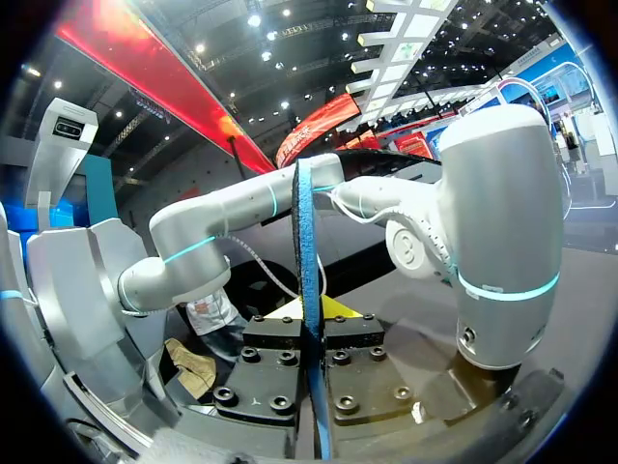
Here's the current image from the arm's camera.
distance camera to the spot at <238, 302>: 266.6 centimetres
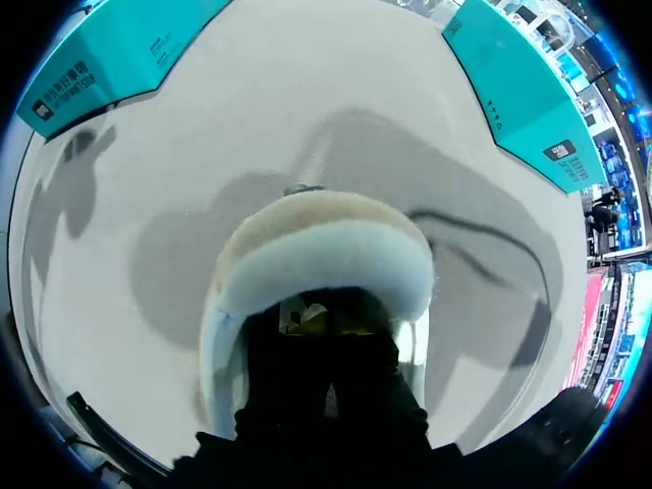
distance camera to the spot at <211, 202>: 13.5 centimetres
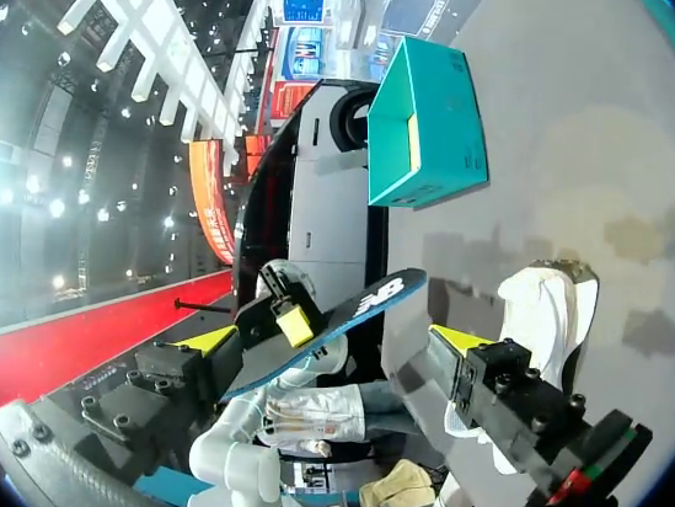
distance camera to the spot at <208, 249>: 671.2 centimetres
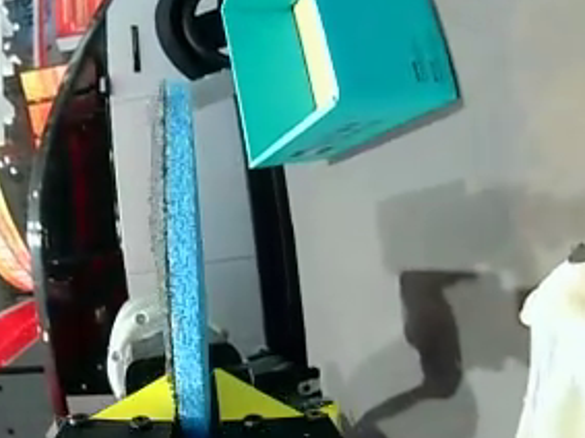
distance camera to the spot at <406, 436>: 57.4 centimetres
